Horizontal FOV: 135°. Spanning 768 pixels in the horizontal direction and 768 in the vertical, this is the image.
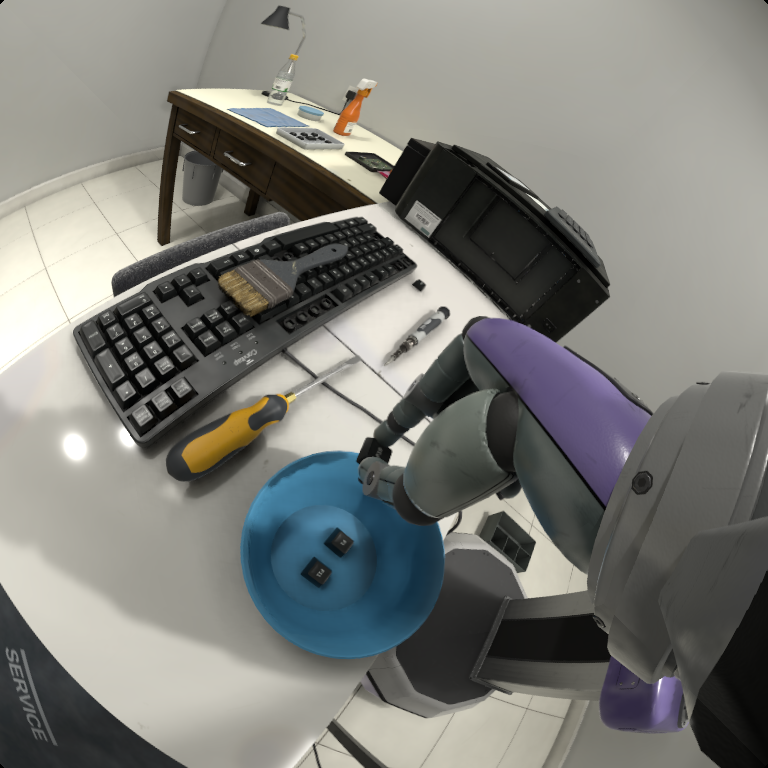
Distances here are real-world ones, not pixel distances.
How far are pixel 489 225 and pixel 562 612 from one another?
89.3 centimetres

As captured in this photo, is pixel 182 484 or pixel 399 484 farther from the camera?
pixel 182 484

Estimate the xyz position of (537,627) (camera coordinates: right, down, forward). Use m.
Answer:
(0.395, 0.627, 0.608)

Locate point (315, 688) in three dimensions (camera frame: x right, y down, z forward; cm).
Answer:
(-5.0, 22.0, 15.9)

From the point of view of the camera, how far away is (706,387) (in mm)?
41

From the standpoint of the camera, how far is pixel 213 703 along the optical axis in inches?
4.76

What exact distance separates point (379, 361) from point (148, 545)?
0.28 m

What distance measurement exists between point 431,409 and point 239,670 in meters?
0.22

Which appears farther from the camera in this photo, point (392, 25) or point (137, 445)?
point (392, 25)

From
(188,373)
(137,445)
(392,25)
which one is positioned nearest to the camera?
(137,445)

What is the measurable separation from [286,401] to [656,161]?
51.60 inches

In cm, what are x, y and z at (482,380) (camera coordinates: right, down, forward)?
(3.1, -0.1, 10.0)

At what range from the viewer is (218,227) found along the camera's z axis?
1410mm

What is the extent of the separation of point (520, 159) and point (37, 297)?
77.10 inches

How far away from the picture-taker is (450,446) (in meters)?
0.09

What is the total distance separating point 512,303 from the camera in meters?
0.56

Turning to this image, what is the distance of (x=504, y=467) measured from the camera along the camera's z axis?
81mm

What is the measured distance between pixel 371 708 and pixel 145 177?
2.81 metres

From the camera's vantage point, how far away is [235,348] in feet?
0.86

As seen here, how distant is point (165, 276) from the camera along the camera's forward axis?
0.26 metres

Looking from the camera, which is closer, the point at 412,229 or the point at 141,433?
the point at 141,433

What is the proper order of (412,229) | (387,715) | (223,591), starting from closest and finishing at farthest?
1. (223,591)
2. (412,229)
3. (387,715)

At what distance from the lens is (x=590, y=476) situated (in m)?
0.05
